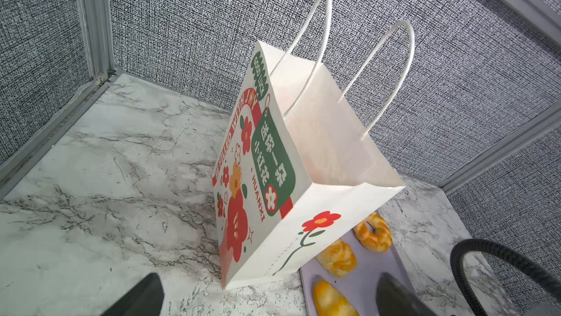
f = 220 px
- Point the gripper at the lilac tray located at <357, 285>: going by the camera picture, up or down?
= down
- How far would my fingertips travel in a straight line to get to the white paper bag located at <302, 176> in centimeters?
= 8.7
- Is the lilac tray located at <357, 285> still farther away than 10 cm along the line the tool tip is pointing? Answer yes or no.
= yes
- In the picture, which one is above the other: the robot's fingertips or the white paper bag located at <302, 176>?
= the white paper bag located at <302, 176>
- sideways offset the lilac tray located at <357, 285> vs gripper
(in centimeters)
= right 17.7
